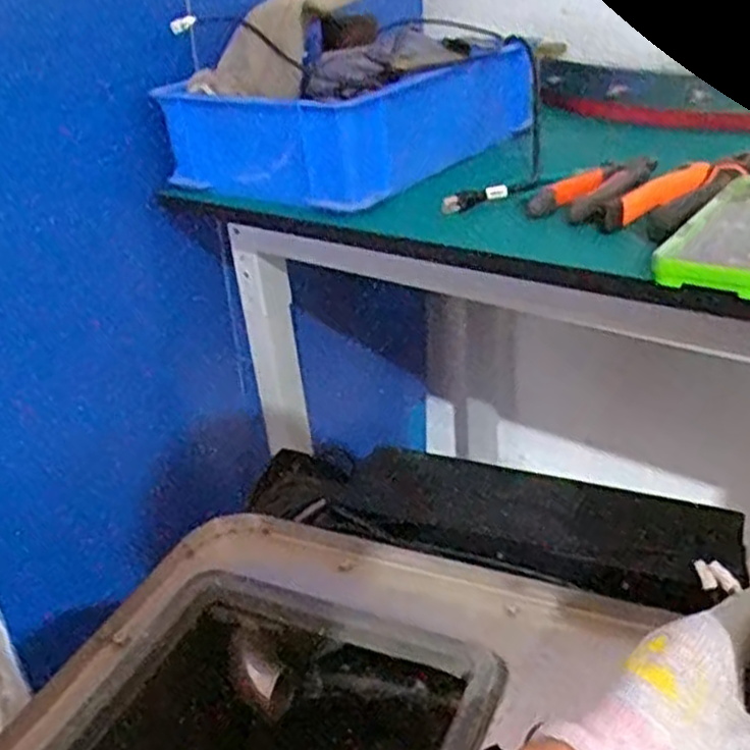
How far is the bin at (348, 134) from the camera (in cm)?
79.5
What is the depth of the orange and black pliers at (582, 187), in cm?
66.5
